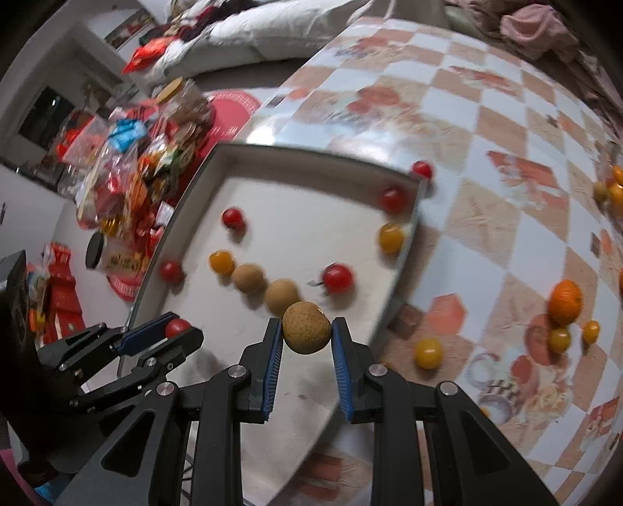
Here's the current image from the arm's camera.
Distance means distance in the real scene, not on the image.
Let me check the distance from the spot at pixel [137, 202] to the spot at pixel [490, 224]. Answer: 63.7 cm
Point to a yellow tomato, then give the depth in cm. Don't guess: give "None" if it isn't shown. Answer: [428, 352], 13.6 cm
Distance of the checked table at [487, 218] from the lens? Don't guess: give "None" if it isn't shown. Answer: 15.4 cm
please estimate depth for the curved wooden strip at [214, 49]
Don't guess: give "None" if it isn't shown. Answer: None
